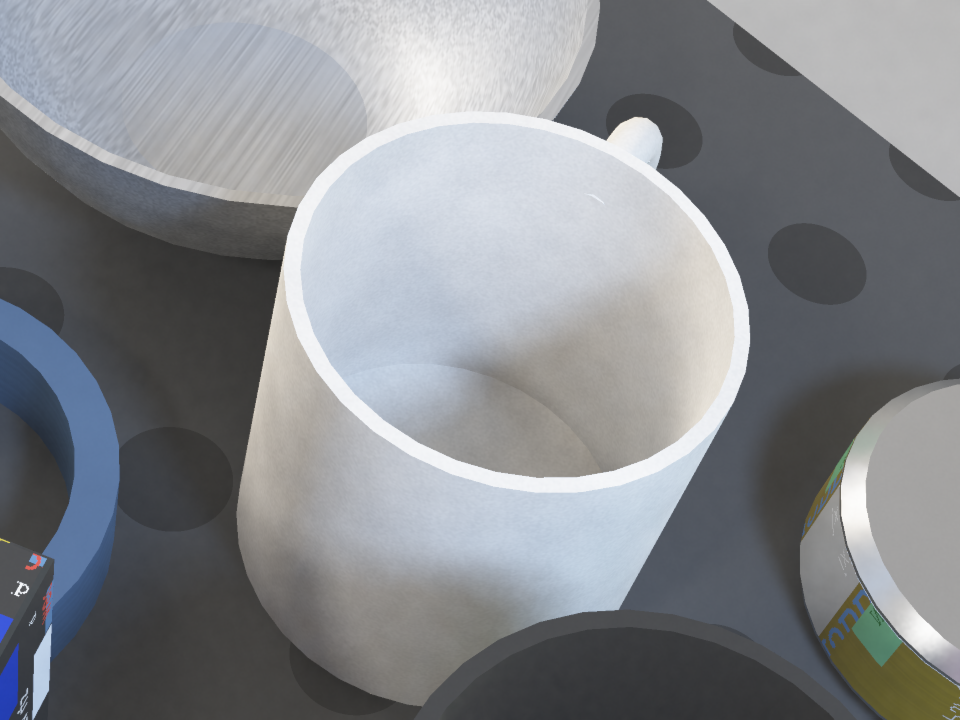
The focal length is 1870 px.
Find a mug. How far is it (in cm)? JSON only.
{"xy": [490, 361], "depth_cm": 43.2}
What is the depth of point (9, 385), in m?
0.40
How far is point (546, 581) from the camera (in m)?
0.35
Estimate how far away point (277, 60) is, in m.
0.48
